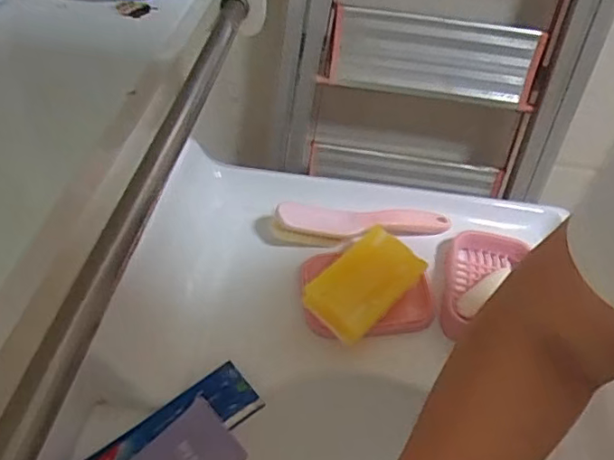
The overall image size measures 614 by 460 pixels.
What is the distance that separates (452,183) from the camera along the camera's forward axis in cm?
96.1

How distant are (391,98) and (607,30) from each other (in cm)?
31.0

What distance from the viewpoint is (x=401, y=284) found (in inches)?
20.33

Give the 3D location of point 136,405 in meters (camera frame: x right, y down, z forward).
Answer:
(-0.141, 0.146, 0.447)

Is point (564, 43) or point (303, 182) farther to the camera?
point (564, 43)

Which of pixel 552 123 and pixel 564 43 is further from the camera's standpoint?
pixel 552 123

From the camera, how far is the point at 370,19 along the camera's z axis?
2.532 ft

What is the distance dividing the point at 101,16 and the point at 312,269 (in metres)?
0.362

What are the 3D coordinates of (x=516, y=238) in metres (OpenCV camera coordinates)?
(0.235, 0.009, 0.604)

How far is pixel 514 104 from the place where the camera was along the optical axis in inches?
32.65

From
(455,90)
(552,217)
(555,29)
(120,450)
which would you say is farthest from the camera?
(455,90)

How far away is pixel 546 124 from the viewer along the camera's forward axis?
0.839m

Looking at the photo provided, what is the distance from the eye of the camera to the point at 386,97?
2.846 ft

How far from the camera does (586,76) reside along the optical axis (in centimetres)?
79.1

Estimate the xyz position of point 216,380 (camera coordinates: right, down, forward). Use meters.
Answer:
(-0.077, 0.128, 0.461)

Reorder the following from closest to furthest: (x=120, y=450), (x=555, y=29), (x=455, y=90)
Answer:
(x=120, y=450) → (x=555, y=29) → (x=455, y=90)

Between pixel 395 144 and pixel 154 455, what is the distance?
0.731 meters

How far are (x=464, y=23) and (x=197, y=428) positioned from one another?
65.4 cm

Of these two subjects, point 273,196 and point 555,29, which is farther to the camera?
point 555,29

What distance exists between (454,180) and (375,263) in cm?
48.9

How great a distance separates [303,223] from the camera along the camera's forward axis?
56.0cm

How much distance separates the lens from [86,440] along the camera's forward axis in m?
0.417

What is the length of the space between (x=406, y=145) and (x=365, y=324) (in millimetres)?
559
